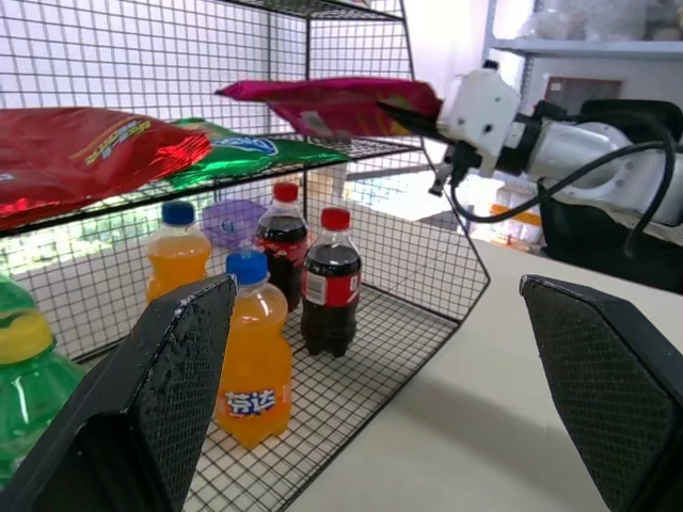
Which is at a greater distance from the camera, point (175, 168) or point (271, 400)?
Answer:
point (271, 400)
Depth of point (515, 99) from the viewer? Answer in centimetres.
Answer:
30.3
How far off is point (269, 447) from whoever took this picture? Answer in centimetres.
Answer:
33.4
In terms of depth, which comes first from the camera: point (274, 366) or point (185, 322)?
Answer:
point (185, 322)
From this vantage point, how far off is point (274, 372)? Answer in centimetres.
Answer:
31.2
